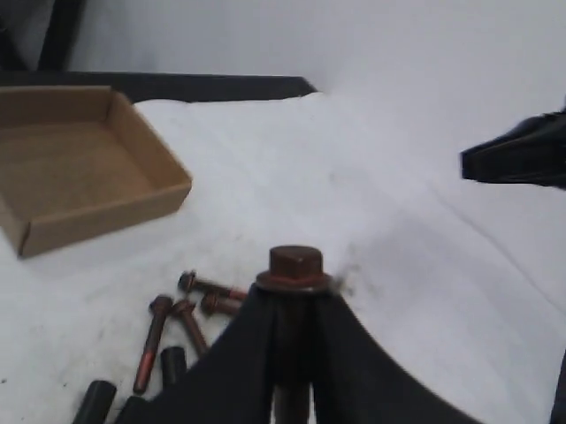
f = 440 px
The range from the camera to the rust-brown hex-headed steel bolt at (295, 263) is 105 millimetres.
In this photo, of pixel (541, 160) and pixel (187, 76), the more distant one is pixel (187, 76).
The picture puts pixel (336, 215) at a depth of 600 millimetres.
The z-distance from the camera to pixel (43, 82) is 485 millimetres.
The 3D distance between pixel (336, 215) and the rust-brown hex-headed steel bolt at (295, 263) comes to 500 millimetres.
